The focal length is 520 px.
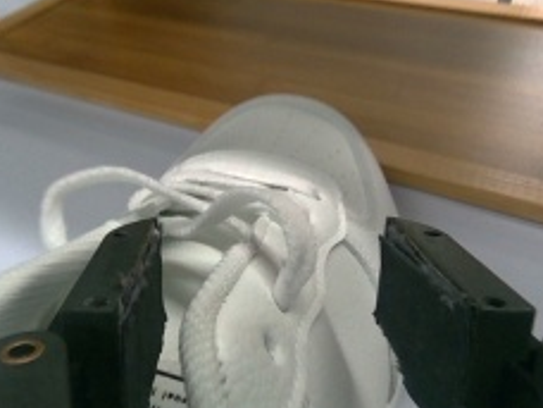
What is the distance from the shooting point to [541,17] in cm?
38.8

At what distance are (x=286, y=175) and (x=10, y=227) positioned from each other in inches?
6.07

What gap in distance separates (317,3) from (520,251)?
0.28 m

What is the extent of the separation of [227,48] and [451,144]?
176 mm

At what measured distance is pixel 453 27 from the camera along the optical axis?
1.281 feet

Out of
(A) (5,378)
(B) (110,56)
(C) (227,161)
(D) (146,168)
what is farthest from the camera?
(B) (110,56)

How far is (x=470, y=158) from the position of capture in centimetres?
27.5

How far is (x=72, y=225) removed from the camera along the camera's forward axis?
0.821ft

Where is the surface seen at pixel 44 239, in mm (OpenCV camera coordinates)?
(-110, 17, 241)

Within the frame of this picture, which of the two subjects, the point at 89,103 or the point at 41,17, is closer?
the point at 89,103

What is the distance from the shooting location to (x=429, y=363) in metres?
0.09

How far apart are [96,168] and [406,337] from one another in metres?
0.23

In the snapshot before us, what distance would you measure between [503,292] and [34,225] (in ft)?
0.76

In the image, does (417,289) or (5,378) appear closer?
(5,378)

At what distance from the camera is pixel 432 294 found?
8.5 centimetres

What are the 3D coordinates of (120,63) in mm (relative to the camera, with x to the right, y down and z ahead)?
(-108, -100, 367)

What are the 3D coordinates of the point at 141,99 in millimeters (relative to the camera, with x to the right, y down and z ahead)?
(-82, -66, 323)

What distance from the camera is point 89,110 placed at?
0.33 m

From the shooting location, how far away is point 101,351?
2.77 inches

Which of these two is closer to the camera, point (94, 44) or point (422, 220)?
point (422, 220)

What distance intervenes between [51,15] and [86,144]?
0.655ft

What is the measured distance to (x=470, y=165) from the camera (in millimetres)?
263

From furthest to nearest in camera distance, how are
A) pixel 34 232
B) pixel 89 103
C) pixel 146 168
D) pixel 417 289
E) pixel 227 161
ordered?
pixel 89 103 > pixel 146 168 > pixel 34 232 > pixel 227 161 > pixel 417 289
